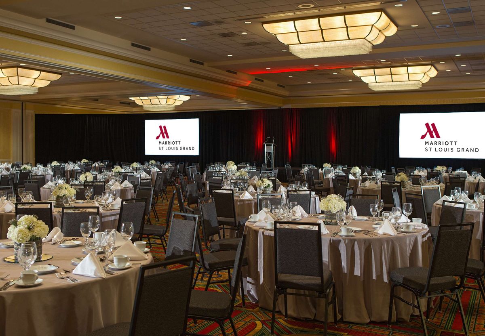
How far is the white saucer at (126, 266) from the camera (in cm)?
306.2
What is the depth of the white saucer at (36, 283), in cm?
267.8
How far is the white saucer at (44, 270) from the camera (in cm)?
298.8
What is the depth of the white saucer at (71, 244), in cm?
376.0
